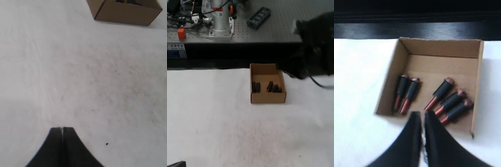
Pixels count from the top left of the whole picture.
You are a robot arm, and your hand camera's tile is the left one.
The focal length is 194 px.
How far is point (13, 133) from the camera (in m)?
0.246
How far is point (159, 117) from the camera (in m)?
0.339
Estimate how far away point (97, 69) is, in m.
0.352
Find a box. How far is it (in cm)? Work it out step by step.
Location: (125, 12)
Edges: (91, 13), (160, 13)
Size in pixels = 160 - 91 = 69 px
Physical size ≈ 15.8 cm
Distance from the camera = focal length * physical size / size in pixels = 194 * 15.8 / 69 = 44.4 cm
